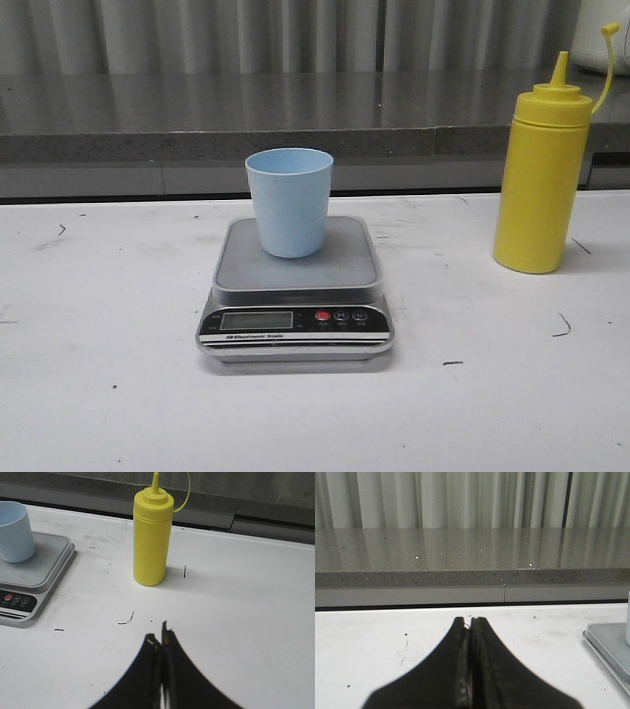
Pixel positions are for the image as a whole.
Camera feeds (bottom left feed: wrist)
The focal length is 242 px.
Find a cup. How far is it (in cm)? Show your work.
Pixel: (14, 531)
Endpoints: (17, 502), (17, 562)
Size in the image = 562 - 502 = 60 px
Real size ≈ 10.1 cm
Depth = focal length · real size / size in the image = 242 · 10.1 / 60 = 40.7 cm
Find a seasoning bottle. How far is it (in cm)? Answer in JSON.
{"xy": [151, 538], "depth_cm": 37.9}
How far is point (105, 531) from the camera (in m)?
0.573
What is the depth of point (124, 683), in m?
0.073
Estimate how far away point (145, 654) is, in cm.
9.1
